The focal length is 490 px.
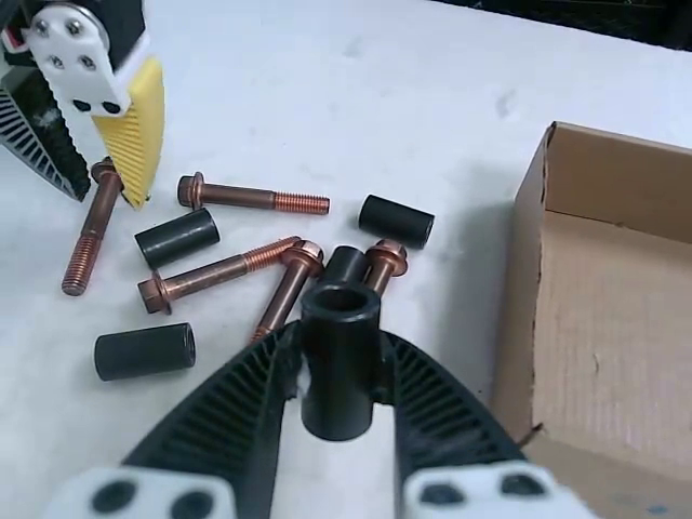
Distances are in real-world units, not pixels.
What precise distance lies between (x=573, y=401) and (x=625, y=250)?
88 millimetres

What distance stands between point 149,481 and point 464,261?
0.18 metres

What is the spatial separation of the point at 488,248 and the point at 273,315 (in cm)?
10.9

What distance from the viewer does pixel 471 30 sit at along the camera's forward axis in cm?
35.1

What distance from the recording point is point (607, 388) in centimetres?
19.6

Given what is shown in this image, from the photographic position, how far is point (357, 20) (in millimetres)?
351

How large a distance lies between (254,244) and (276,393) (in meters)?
0.13

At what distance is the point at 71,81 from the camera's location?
0.16 metres

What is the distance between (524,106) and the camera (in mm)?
303

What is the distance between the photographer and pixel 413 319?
213mm

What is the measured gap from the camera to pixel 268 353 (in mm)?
118

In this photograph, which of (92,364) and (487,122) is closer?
(92,364)

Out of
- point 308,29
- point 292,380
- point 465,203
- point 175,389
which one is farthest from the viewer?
point 308,29

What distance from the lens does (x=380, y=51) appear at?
328 mm

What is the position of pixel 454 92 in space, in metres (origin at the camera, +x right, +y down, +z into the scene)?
(0.062, -0.105, 0.307)

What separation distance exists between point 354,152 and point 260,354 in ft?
0.57

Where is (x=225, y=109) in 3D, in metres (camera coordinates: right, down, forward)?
(-0.076, -0.087, 0.285)

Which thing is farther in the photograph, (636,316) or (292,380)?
(636,316)

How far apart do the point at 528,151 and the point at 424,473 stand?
23.9 centimetres

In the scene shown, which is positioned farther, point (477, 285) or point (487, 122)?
point (487, 122)

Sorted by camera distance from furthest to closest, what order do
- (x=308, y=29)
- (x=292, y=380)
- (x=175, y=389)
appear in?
(x=308, y=29), (x=175, y=389), (x=292, y=380)

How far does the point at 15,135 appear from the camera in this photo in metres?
0.19

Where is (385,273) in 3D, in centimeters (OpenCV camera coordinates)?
(1.3, 0.6, 21.7)
